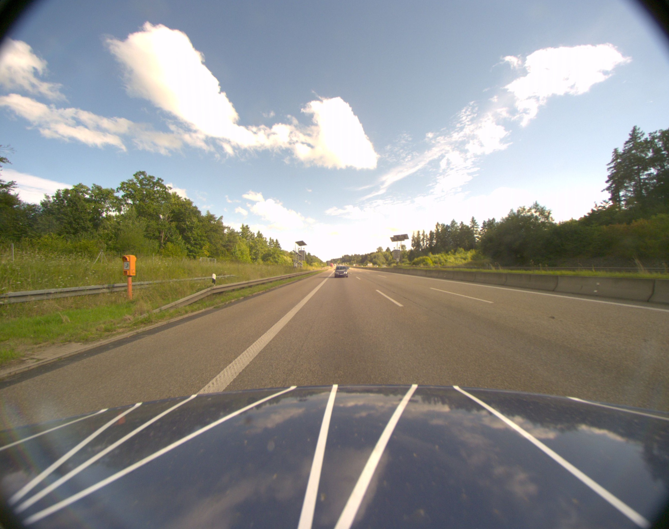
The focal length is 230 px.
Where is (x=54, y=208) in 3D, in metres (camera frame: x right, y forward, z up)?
(-38.26, 31.93, 7.90)

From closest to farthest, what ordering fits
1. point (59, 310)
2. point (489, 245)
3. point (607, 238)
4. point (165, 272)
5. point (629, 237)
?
point (59, 310)
point (165, 272)
point (629, 237)
point (607, 238)
point (489, 245)

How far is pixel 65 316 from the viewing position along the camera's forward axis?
22.8 ft

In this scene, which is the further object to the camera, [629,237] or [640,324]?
[629,237]

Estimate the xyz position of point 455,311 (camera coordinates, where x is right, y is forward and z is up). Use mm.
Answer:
(4163, 8175, -1536)

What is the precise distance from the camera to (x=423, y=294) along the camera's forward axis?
12.8 m

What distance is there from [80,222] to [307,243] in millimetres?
33851

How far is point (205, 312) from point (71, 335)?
3.68 metres

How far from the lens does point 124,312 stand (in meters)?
8.07

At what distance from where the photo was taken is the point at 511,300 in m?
9.84

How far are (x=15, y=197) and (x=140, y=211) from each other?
1981 cm

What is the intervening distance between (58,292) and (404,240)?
46.4 m

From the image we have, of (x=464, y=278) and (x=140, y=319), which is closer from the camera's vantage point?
(x=140, y=319)

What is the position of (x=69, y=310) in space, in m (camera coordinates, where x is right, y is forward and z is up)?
(-8.67, 7.65, -1.40)

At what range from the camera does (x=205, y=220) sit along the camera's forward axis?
67.4 meters

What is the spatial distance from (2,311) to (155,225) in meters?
53.3

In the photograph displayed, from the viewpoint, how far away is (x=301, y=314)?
825 centimetres

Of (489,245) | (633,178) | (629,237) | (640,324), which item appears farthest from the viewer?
(633,178)

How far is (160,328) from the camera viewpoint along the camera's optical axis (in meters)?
6.70

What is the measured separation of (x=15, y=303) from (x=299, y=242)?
42.4 meters

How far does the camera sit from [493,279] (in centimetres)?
1641

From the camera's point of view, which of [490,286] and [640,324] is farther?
[490,286]

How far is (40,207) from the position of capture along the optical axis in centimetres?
3157
